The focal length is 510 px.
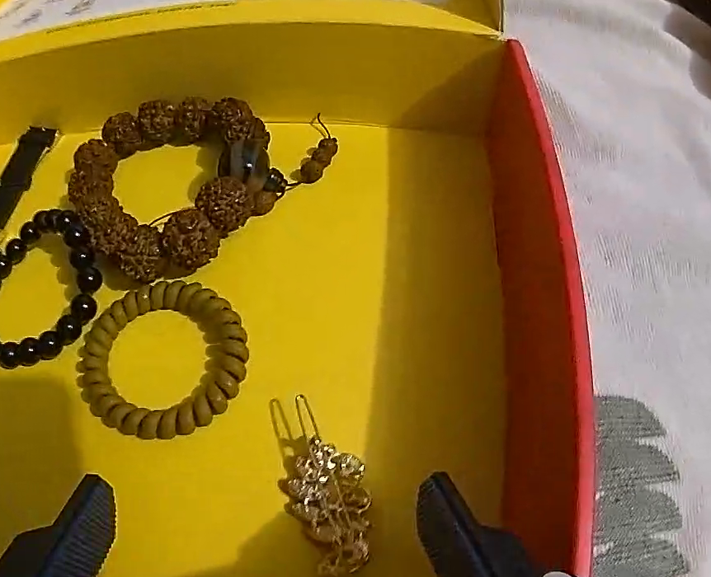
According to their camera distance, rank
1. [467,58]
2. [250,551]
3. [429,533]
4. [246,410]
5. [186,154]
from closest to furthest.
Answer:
[429,533], [250,551], [246,410], [467,58], [186,154]

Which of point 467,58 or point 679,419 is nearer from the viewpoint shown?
point 679,419

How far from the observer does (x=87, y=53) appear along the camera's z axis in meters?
0.190

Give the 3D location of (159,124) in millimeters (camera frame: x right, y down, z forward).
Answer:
(-82, -74, 204)

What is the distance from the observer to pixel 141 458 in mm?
142

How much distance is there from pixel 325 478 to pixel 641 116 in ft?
0.785

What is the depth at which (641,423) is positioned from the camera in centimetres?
15.5

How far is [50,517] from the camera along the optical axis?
0.130 meters

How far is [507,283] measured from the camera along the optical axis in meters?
0.172

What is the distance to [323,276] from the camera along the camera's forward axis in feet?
0.580

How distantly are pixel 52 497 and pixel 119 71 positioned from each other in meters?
0.181

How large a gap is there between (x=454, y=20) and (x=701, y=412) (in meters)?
0.177

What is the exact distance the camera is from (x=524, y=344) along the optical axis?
0.478ft

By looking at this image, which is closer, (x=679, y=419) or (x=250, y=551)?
(x=250, y=551)

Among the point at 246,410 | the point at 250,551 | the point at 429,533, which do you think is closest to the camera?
the point at 429,533

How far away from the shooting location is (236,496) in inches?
5.39

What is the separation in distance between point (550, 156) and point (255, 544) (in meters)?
0.141

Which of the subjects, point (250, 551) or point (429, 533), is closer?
point (429, 533)

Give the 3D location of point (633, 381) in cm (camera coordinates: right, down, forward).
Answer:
(10.2, 2.9, 16.3)

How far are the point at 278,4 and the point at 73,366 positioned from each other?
0.167 m

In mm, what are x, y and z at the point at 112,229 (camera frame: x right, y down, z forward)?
(-84, -23, 165)

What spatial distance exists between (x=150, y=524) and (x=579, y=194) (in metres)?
0.208

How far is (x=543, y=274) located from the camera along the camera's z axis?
136mm
